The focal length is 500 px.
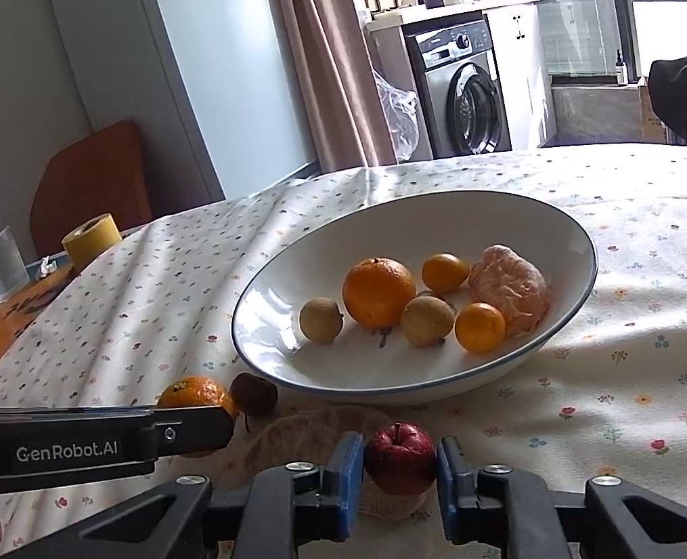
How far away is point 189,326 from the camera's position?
38.1 centimetres

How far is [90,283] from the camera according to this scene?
54.0cm

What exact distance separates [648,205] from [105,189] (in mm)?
1191

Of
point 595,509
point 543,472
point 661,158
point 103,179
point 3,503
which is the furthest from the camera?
point 103,179

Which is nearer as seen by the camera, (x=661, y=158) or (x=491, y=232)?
(x=491, y=232)

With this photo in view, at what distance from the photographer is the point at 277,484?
8.7 cm

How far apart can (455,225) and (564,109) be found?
8.768 feet

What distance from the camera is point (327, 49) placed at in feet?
4.042

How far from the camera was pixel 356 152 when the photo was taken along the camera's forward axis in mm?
1353

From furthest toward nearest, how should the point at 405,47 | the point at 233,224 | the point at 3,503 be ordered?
the point at 405,47
the point at 233,224
the point at 3,503

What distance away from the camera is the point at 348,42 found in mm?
1289

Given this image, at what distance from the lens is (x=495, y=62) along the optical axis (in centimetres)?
200.4

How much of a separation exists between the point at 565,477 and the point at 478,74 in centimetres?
200.0

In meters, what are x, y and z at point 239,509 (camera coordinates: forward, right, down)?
(0.086, -0.020, 0.042)

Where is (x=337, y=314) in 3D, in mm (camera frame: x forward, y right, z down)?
(292, -4, 20)

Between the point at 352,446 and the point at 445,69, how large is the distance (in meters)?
1.833

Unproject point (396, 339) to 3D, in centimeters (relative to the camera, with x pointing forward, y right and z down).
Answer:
(28.1, 2.9, 3.4)

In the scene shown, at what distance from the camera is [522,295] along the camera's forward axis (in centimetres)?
24.6

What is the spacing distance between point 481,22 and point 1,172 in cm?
186.6

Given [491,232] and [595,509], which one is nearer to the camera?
[595,509]

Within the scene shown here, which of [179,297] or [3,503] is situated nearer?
[3,503]

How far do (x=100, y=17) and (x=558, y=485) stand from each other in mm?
1369

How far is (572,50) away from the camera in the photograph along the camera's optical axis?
2481 millimetres
